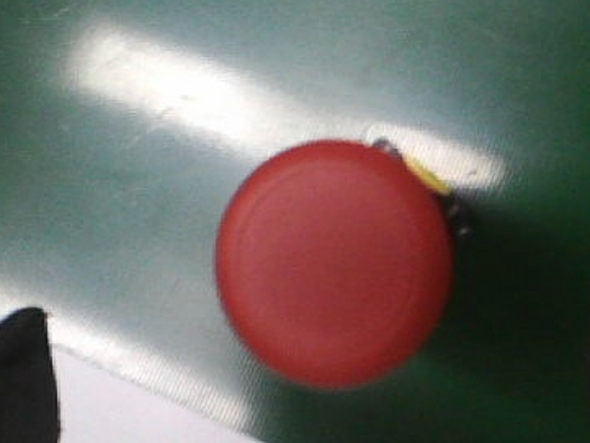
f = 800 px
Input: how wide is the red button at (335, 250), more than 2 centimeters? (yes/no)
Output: yes
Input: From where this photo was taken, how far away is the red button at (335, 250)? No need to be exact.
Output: 13 centimeters
